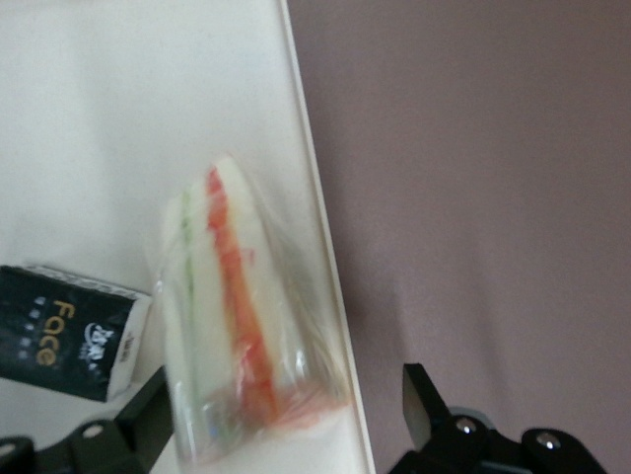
> How far is point [194, 352] from where the picture was taken, in cm?
14.9 cm
> Please compute the straight-line distance between point [395, 414] and point [308, 447]. [cm]
5.3 cm
> Locate a sandwich and estimate the distance from the camera (cm).
[242, 326], 15.4 cm
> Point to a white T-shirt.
Not in this picture
